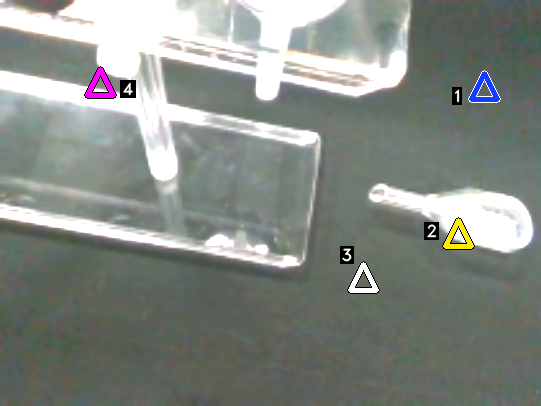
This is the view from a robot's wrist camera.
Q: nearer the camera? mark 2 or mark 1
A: mark 2
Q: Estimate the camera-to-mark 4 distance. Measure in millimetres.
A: ~359 millimetres
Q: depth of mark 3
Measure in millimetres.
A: ~328 millimetres
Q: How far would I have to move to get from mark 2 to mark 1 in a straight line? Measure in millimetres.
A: ~127 millimetres
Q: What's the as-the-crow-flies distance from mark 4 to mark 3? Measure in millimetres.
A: ~222 millimetres
